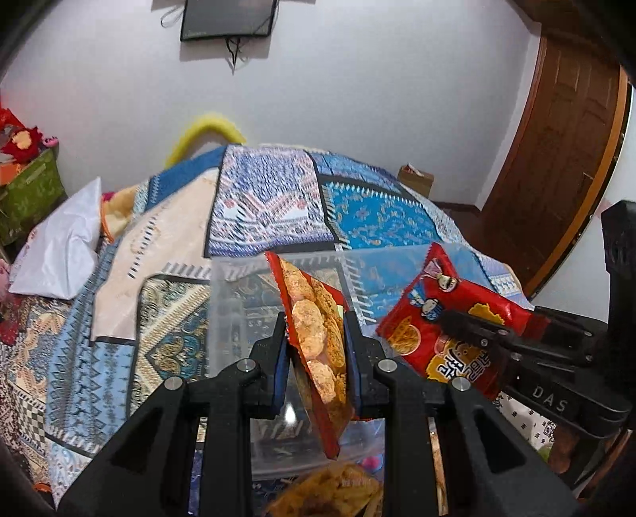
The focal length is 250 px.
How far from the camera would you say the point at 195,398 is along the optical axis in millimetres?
60

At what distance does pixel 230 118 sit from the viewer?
98.6 centimetres

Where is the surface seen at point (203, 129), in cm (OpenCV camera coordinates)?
(-54.8, -60.8, 95.9)

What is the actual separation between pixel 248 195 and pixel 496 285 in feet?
1.41

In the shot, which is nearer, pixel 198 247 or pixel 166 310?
pixel 166 310

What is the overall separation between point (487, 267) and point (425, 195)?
3.201ft

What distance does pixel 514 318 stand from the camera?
11.6cm

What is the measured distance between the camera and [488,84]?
1055 millimetres

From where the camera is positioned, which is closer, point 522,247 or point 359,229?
point 359,229

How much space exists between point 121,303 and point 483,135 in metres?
2.12

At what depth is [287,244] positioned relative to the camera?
30.3 centimetres

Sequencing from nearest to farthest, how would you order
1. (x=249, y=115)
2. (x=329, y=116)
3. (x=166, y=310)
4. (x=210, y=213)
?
(x=166, y=310)
(x=210, y=213)
(x=249, y=115)
(x=329, y=116)

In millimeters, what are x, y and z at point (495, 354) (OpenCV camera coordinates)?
(92, 51, 95)

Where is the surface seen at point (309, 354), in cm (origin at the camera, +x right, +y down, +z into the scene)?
(-0.3, 3.7, 8.8)

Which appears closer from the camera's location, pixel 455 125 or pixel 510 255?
pixel 455 125

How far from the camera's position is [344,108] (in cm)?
109.6

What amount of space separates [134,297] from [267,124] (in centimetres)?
109.9

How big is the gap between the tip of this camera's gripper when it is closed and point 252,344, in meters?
0.12

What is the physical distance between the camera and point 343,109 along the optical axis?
1097 millimetres

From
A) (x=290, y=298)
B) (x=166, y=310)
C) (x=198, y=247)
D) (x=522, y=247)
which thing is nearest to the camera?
(x=290, y=298)

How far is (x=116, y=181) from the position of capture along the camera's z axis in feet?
3.14

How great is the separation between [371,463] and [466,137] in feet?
6.19

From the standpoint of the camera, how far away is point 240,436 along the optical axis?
0.05 m

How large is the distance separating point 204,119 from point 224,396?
1239 mm

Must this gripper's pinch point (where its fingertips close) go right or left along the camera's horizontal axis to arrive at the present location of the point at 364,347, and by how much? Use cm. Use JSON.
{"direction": "right", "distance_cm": 1.8}

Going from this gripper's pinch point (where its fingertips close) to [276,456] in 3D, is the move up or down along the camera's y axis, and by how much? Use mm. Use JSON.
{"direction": "down", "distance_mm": 125}

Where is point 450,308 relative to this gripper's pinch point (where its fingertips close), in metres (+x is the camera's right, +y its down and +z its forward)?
(0.090, 0.000, 0.016)
